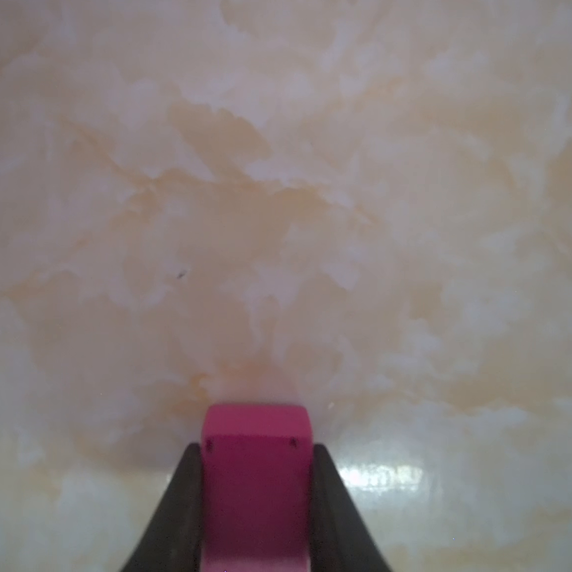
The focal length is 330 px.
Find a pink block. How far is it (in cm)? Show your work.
Location: (255, 439)
Edge pixels: (203, 487), (308, 489)
Size in pixels = sqrt((308 - 203)^2 + (489 - 487)^2) = 105 px
Real size ≈ 2.5 cm
Depth = focal length * real size / size in pixels = 330 * 2.5 / 105 = 7.9 cm
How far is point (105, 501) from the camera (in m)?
0.10
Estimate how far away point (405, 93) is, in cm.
8.9
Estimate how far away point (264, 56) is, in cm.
8.9
